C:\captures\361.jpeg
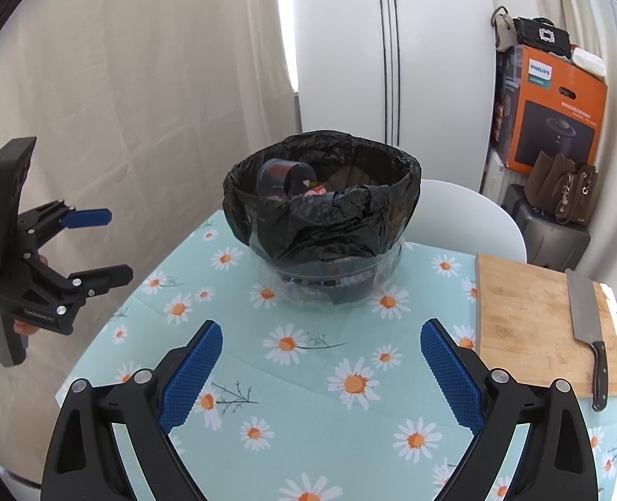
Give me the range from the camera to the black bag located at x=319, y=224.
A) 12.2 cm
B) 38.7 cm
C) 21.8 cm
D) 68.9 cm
C
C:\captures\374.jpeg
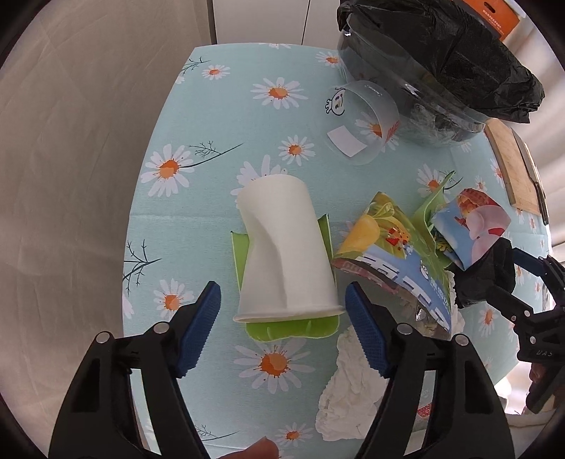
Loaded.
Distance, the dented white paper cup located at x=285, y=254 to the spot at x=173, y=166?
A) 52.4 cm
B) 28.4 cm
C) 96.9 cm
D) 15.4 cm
D
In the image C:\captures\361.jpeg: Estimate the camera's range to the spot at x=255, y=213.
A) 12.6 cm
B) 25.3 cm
B
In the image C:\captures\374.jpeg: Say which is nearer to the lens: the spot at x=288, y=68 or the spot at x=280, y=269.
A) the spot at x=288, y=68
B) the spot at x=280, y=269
B
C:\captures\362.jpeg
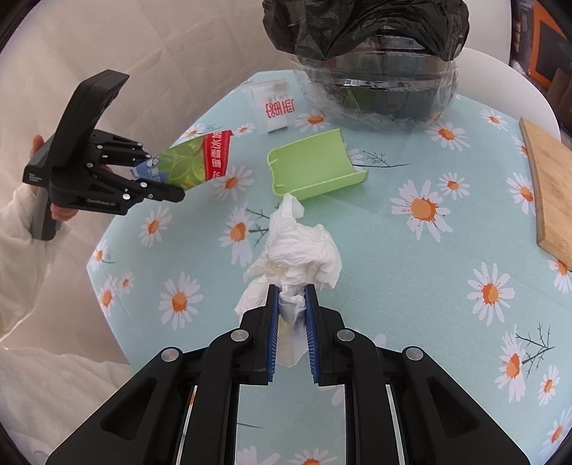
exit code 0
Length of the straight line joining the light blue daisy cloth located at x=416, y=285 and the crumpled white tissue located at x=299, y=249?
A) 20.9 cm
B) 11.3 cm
B
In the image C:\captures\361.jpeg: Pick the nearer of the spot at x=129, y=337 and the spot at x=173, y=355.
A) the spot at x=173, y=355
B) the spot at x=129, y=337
A
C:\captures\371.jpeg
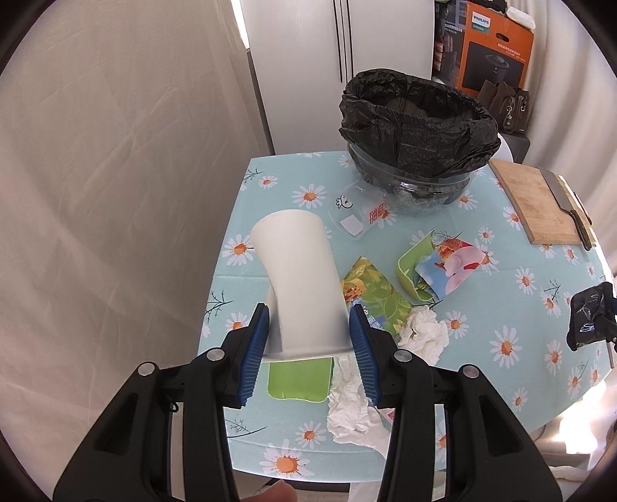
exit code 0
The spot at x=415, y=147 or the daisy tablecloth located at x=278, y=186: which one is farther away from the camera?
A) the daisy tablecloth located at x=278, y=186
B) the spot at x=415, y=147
A
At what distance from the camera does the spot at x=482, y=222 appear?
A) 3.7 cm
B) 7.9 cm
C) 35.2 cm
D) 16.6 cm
C
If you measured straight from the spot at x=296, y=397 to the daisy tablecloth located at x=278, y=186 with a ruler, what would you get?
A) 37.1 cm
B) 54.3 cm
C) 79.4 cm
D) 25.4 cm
A
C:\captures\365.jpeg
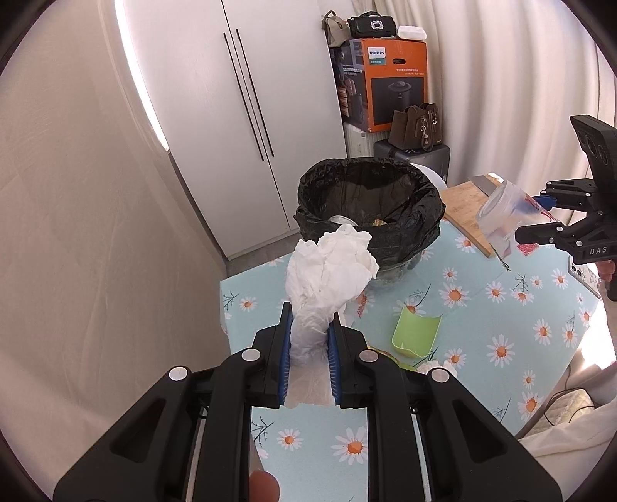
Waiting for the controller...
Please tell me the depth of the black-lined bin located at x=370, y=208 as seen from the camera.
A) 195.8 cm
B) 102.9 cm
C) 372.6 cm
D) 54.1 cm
D
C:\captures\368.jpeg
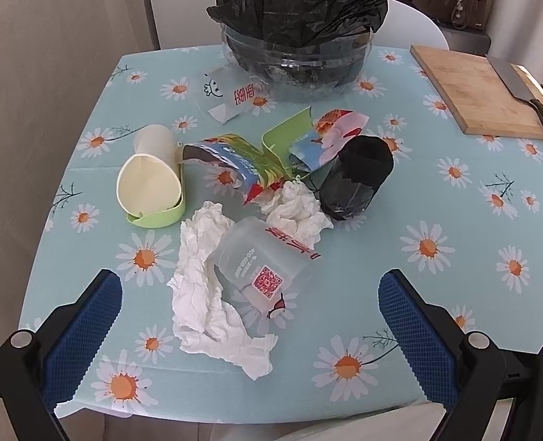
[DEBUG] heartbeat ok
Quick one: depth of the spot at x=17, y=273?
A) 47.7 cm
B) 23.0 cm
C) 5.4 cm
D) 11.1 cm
A
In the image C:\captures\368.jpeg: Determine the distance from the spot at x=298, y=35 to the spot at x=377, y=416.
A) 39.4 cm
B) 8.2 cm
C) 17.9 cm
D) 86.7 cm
A
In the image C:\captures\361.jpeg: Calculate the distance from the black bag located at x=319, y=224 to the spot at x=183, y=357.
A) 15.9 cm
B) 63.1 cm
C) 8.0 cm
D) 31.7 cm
A
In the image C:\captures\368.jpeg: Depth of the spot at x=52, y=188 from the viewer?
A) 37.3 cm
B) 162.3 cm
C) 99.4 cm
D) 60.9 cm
D
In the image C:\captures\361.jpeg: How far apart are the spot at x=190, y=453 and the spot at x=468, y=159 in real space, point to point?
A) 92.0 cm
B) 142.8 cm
B
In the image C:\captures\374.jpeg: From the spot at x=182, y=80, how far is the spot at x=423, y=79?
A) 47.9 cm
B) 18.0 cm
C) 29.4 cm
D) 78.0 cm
C
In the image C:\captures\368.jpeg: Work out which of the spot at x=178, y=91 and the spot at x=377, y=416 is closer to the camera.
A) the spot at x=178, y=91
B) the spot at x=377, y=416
B
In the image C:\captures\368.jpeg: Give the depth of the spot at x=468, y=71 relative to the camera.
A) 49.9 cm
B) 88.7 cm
A
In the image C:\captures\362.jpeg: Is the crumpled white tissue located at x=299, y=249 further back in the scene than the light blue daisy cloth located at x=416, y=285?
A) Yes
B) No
B
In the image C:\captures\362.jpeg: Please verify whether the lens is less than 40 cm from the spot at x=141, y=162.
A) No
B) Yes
B
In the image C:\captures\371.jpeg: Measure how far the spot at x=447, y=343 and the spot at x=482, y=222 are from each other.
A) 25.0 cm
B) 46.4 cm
A
